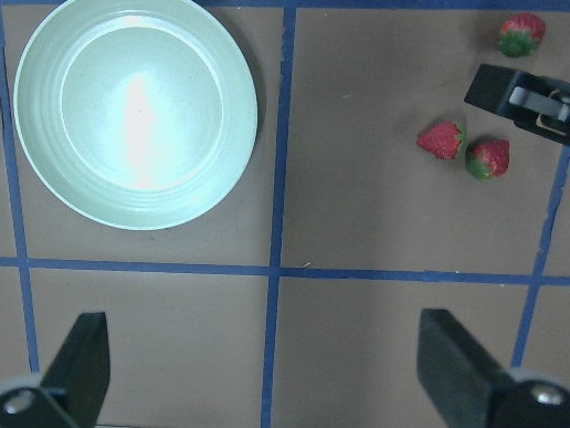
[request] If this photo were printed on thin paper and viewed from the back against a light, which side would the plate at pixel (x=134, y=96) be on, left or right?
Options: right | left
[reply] right
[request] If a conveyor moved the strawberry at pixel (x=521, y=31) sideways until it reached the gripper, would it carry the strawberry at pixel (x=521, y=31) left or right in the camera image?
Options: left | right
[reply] left
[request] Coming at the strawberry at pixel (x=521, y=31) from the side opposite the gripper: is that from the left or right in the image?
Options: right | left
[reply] right
